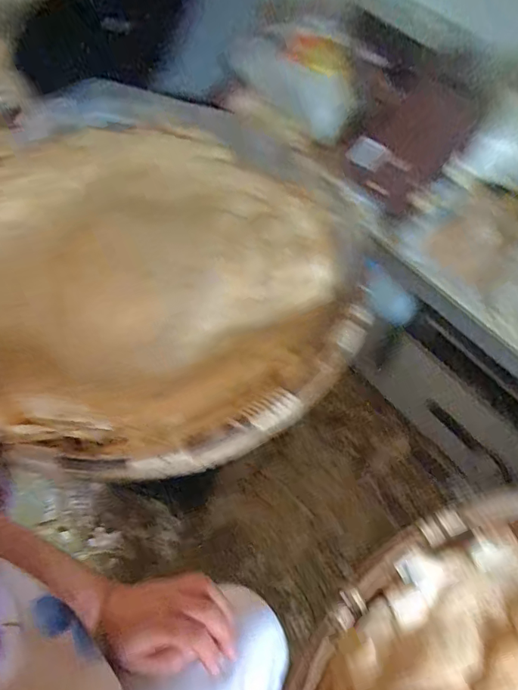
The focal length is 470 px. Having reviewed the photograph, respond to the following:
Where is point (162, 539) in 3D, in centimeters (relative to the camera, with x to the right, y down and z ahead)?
(-19.3, 39.0, 86.9)

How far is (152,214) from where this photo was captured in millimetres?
780

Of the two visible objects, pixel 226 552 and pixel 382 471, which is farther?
pixel 382 471

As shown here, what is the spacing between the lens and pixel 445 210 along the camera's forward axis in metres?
0.781

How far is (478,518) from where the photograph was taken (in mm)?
544

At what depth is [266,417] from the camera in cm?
53.1

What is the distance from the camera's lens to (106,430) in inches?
20.53

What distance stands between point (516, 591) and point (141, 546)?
25.39 inches

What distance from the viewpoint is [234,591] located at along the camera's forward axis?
45.0 centimetres

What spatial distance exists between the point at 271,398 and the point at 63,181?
49.8 centimetres

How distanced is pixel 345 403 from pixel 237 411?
1.925 feet

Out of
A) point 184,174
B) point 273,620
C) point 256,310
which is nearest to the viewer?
point 273,620

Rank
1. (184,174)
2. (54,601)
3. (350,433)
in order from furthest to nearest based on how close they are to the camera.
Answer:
(350,433)
(184,174)
(54,601)

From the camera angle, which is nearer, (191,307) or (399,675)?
(399,675)

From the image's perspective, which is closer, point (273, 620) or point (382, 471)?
point (273, 620)

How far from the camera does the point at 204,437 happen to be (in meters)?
0.512

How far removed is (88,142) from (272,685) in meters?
0.812

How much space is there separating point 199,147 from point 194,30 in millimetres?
355

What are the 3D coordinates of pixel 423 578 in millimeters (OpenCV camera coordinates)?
(185, 267, 502)

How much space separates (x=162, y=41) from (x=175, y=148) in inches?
13.14

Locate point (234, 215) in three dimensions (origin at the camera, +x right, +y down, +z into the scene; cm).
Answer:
(-4.3, -18.8, 77.9)

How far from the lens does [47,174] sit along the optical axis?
776 mm

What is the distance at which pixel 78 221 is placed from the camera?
748 millimetres
